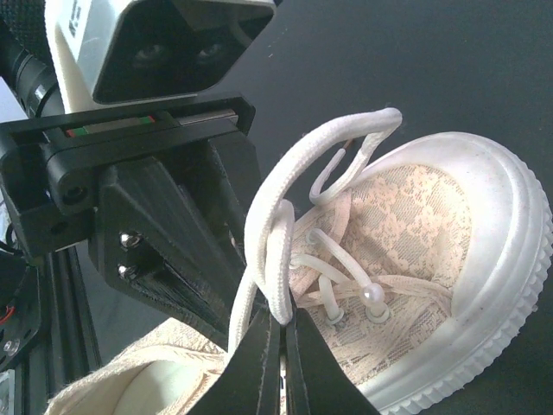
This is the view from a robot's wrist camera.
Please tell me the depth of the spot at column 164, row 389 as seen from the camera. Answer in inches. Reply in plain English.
Along the camera's viewing axis, the spot at column 164, row 389 is 7 inches out.
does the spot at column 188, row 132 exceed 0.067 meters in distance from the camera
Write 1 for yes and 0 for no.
1
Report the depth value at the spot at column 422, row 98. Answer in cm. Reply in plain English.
The spot at column 422, row 98 is at a depth of 23 centimeters.
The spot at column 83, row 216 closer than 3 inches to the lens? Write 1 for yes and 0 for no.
0
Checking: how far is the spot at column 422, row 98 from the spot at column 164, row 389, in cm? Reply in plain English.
The spot at column 422, row 98 and the spot at column 164, row 389 are 24 centimeters apart.
